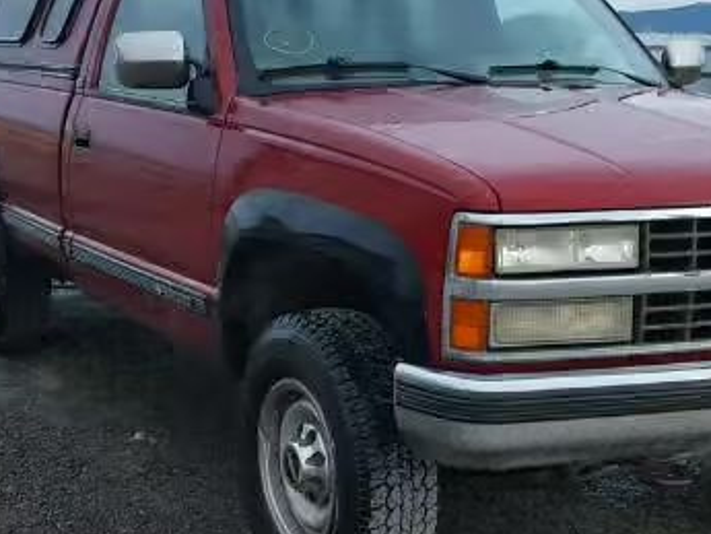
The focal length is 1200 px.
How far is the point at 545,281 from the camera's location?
2874mm

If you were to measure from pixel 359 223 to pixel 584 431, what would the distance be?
0.81 metres

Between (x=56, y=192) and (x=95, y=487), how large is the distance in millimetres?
1348

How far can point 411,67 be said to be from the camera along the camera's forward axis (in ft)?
13.3

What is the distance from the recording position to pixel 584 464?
3.10m

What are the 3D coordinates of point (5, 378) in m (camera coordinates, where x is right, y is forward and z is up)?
(-1.71, 6.03, -0.55)

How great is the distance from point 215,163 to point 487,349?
53.1 inches

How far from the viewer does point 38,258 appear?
5.82 metres

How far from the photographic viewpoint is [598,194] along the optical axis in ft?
9.49

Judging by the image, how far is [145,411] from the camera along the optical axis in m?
5.47

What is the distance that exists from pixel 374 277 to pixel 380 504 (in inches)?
23.5

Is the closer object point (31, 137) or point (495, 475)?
point (495, 475)

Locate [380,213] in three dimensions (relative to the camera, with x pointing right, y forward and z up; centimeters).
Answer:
(6, 311, 14)

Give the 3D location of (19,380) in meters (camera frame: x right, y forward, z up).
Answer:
(-1.63, 5.99, -0.55)

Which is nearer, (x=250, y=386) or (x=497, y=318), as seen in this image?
(x=497, y=318)

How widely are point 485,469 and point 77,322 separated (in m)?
4.61

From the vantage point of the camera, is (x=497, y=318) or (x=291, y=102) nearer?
(x=497, y=318)

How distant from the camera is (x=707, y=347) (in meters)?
3.03

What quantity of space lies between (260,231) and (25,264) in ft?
9.33

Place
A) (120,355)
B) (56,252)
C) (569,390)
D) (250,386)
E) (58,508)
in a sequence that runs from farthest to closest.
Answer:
1. (120,355)
2. (56,252)
3. (58,508)
4. (250,386)
5. (569,390)

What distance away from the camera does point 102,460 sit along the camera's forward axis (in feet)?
15.9

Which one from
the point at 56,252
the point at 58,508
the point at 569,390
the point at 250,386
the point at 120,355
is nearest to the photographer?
the point at 569,390

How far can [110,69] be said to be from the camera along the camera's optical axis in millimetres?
4803
